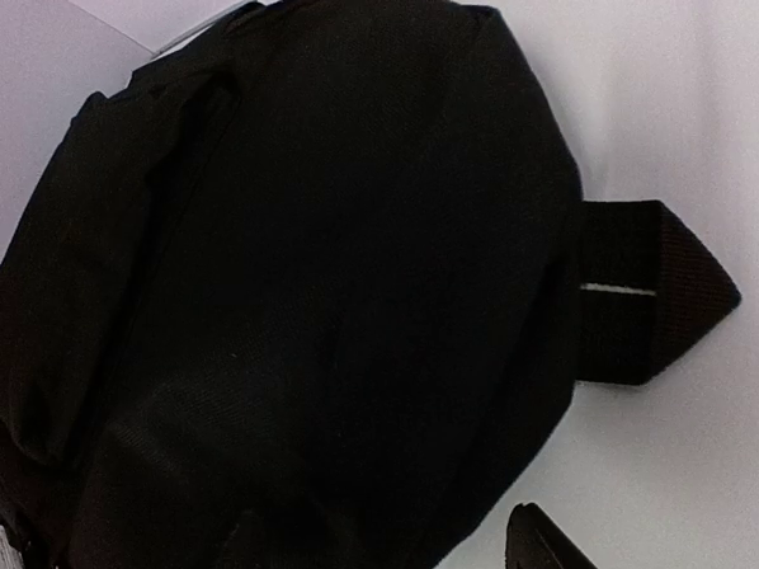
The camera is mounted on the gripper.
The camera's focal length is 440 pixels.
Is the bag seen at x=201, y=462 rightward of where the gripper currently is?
Nope

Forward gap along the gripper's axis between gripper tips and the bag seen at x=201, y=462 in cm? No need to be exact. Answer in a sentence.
The remaining forward travel before the fingers are even with the bag seen at x=201, y=462 is 2 cm.

